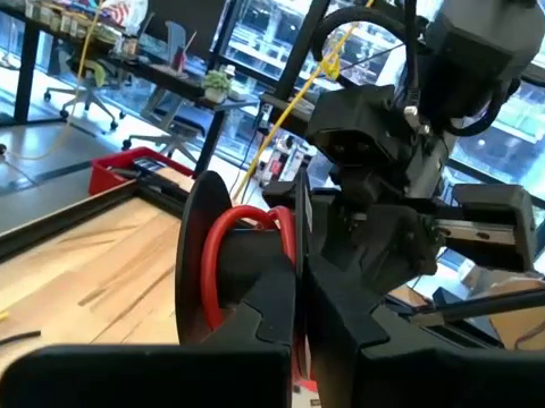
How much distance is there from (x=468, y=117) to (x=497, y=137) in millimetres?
3332

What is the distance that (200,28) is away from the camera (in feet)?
10.13

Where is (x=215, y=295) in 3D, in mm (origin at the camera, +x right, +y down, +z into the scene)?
(-18, 29, 114)

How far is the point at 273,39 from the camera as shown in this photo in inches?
124.52

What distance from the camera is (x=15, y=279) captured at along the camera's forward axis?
0.38 meters

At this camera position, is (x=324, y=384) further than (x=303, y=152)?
No

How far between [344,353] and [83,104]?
3.55m

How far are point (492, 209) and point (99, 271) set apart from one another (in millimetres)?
419

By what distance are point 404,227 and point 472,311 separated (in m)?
0.45

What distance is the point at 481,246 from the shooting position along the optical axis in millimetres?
217

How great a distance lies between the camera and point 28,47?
7.543 feet

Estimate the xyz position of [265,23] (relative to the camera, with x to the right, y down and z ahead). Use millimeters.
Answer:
(-68, -1549, 3148)

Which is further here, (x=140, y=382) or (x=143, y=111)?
(x=143, y=111)

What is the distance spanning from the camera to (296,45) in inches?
39.46

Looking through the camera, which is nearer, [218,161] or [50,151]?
[50,151]

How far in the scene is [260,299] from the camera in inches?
2.87

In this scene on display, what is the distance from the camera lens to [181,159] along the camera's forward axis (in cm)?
291.8
